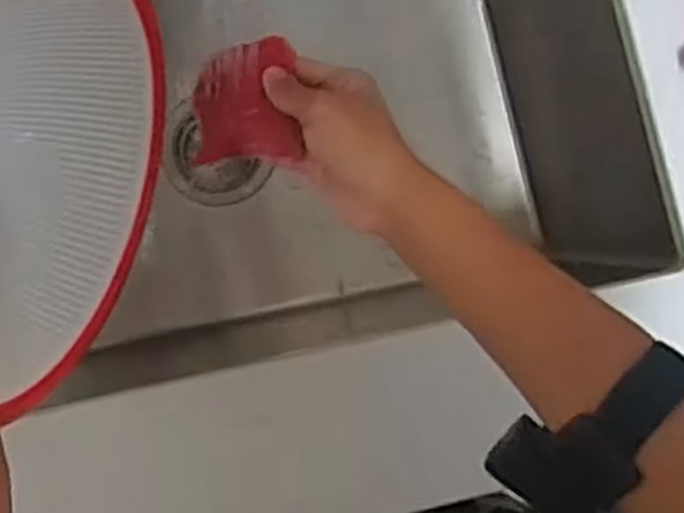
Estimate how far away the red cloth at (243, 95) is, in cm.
54.2
